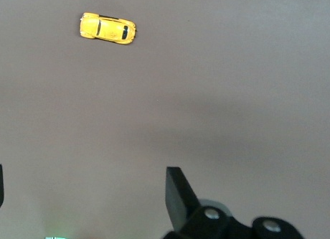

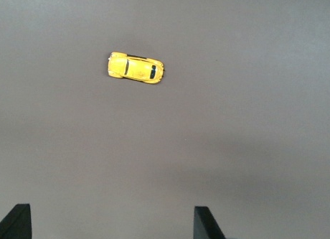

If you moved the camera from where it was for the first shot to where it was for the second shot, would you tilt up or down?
up
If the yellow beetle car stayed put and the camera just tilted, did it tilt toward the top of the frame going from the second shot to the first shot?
no
